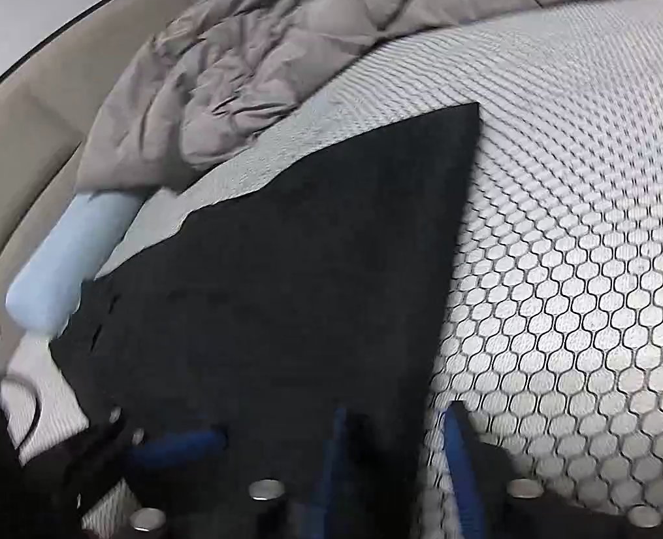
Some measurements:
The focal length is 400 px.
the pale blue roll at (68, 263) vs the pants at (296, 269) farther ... the pale blue roll
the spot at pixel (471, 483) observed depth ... 82 mm
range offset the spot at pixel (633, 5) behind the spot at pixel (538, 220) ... 98 mm
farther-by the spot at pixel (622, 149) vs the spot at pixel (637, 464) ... 85 mm
